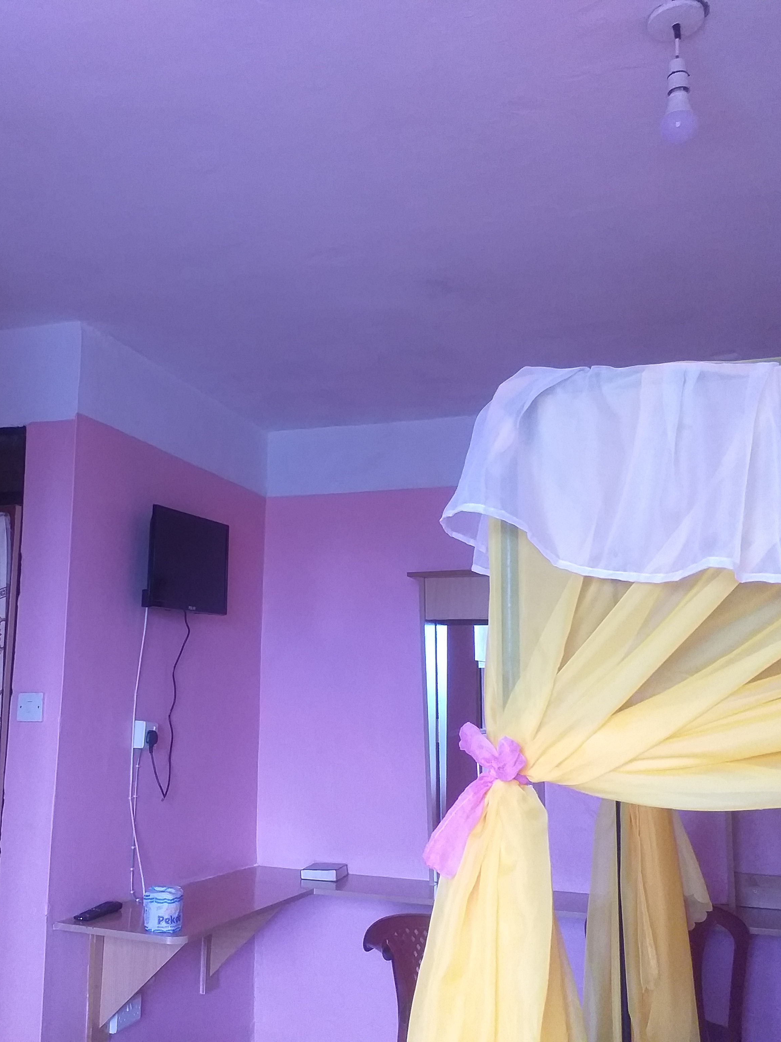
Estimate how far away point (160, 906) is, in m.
2.996
